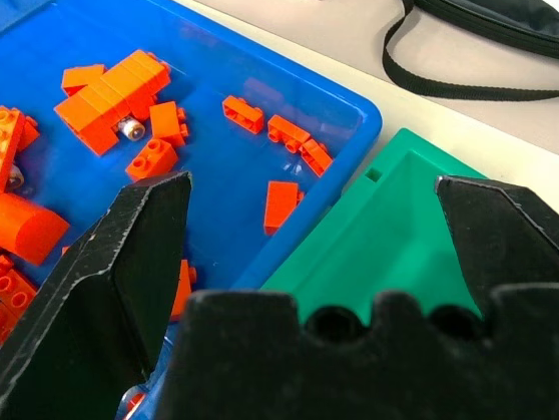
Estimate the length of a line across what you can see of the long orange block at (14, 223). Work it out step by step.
Actual span ≈ 2.8 cm
Edges: (4, 248), (25, 200)
Apparent span = √((25 − 4)² + (248 − 200)²) = 52 px
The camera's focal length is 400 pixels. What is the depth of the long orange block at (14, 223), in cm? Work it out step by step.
Depth = focal length × actual span ÷ apparent span = 400 × 2.8 ÷ 52 = 21.5 cm
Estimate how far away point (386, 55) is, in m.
0.298
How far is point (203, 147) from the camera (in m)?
0.263
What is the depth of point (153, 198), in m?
0.075
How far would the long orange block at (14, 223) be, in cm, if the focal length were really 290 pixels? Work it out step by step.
Depth = focal length × actual span ÷ apparent span = 290 × 2.8 ÷ 52 = 15.6 cm
